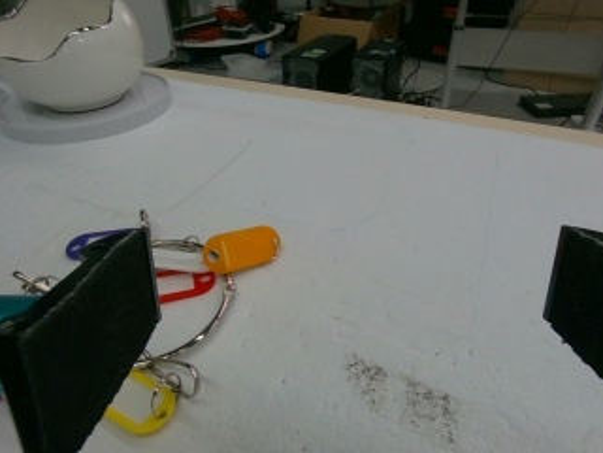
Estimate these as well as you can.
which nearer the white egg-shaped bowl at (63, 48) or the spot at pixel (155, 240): the spot at pixel (155, 240)
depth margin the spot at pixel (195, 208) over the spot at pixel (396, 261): 1.8 inches
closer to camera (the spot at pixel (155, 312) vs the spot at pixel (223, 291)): the spot at pixel (155, 312)
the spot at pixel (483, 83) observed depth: 88.5 inches
